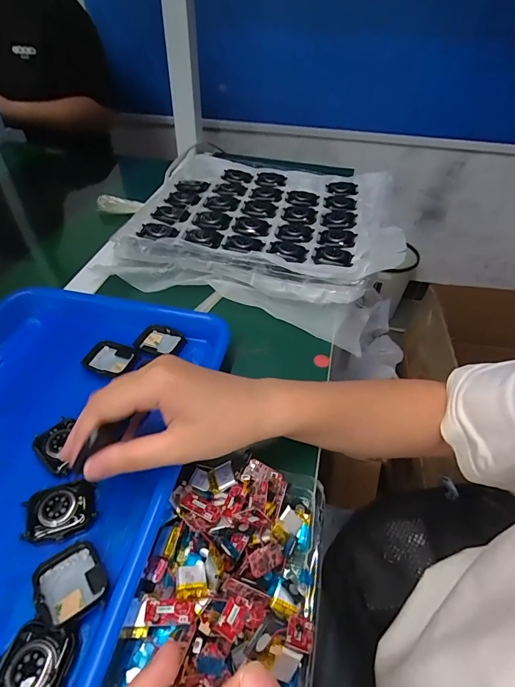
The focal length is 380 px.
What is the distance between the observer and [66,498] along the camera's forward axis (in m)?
0.264

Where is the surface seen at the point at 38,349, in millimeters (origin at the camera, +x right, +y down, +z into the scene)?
(-212, 6, 368)

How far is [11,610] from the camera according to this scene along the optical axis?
226 millimetres

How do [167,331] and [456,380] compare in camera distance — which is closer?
[456,380]

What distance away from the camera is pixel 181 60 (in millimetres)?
605

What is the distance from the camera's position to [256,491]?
27.7 centimetres

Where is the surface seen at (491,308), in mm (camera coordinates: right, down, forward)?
(537, -79, 872)

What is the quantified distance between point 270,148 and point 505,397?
938 millimetres

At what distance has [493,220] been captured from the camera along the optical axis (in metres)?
1.000

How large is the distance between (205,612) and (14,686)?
0.101m

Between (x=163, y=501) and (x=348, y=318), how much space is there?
273mm

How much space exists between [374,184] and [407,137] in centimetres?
46.2

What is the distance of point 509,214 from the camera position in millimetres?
973

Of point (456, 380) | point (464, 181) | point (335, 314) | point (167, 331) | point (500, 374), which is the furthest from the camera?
point (464, 181)

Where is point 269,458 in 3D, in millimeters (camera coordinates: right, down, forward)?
(9, 93, 306)

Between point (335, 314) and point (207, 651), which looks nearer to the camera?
point (207, 651)

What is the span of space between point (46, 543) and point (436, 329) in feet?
2.742

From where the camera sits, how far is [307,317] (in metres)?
0.435

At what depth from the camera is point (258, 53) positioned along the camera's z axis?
2.559ft

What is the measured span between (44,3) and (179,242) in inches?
33.90

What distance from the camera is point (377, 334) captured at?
3.125 ft

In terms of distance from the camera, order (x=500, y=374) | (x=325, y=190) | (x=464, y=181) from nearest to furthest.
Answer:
1. (x=500, y=374)
2. (x=325, y=190)
3. (x=464, y=181)

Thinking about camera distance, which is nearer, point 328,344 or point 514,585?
point 514,585
